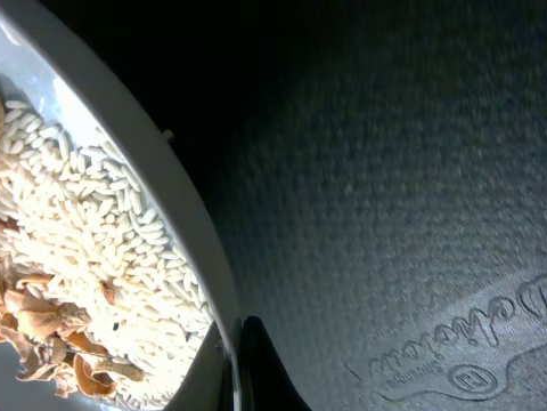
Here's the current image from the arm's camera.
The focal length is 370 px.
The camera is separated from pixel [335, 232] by 0.126 m.
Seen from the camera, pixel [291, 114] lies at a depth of 0.111 m.
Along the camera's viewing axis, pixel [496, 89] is 0.092 m out.
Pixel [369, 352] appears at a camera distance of 0.146 m.
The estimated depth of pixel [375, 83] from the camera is 0.100 m.
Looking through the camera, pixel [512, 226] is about 0.106 m away.
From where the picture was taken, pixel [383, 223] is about 0.118 m away.
